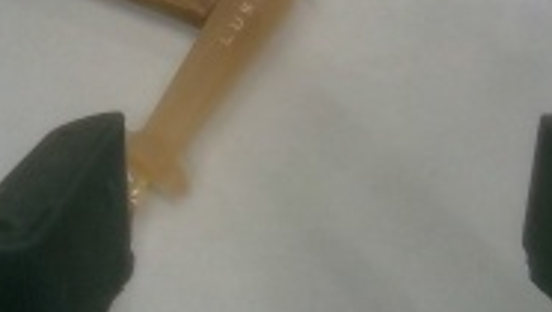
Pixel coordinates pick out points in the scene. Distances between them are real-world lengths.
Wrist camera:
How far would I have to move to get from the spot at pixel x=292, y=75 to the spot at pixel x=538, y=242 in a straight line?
roughly 10.5 cm
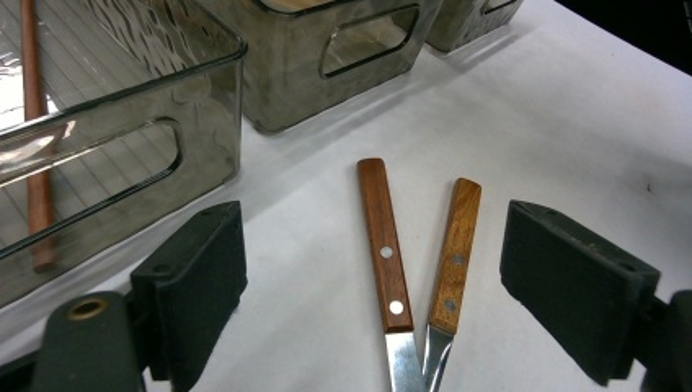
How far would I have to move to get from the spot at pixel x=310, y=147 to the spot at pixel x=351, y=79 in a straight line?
roughly 5.4 cm
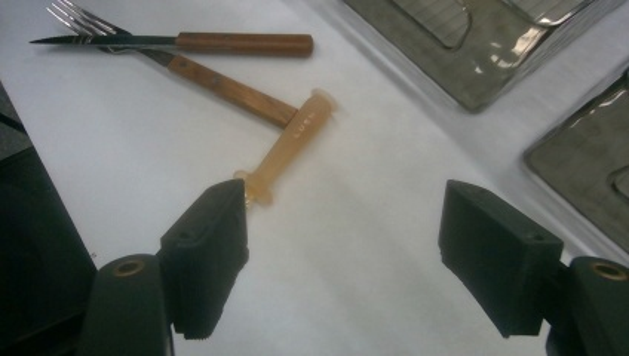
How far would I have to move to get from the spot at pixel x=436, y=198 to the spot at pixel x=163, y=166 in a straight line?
roughly 17.2 cm
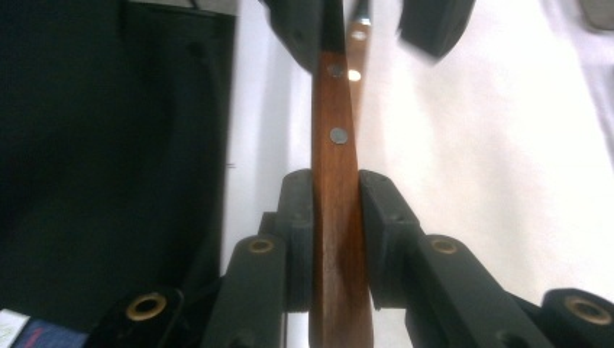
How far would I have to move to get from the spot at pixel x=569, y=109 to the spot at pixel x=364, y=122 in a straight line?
roughly 13.1 cm
